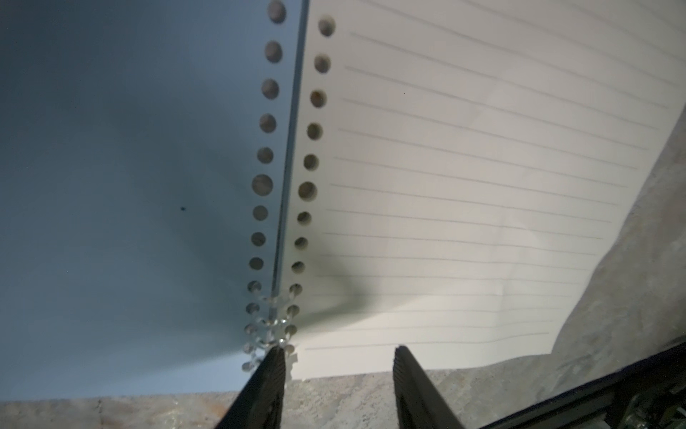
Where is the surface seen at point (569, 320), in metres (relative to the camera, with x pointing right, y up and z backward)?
(0.154, -0.064, -0.160)

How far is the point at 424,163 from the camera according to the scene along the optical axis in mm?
98

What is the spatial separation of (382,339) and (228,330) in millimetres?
75

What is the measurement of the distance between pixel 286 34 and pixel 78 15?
53 millimetres

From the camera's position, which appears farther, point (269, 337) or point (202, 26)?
point (269, 337)

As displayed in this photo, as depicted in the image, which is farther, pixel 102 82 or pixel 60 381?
pixel 60 381

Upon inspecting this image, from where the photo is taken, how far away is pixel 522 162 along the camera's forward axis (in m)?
0.108

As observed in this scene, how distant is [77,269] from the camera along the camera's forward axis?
3.29 inches

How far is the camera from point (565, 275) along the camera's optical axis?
142 millimetres

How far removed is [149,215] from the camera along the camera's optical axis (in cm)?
8.3

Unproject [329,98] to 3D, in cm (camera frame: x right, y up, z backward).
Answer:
(-0.3, 3.8, -8.3)

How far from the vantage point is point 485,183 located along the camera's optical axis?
0.348 ft

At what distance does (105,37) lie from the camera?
65mm

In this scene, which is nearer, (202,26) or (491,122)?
(202,26)

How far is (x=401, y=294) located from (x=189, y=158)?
0.104 m

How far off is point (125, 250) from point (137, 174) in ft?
0.087

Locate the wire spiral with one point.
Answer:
(273, 323)

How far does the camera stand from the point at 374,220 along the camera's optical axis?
0.103 meters
